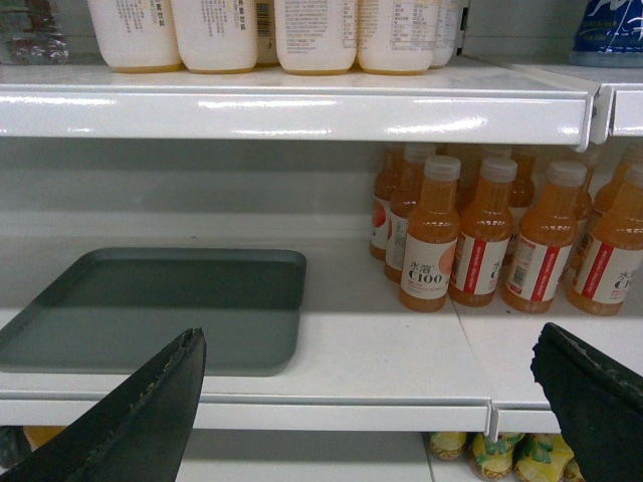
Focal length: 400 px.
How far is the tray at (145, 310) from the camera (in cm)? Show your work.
Actual size ≈ 34.5 cm
Edges: (26, 308), (299, 313)
Apparent size = √((299 - 26)² + (313 - 308)²) = 273 px
Depth = focal length × actual size / apparent size = 400 × 34.5 / 273 = 50.5 cm
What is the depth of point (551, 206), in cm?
48.0
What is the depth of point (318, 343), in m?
0.472
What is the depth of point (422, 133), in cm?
27.6
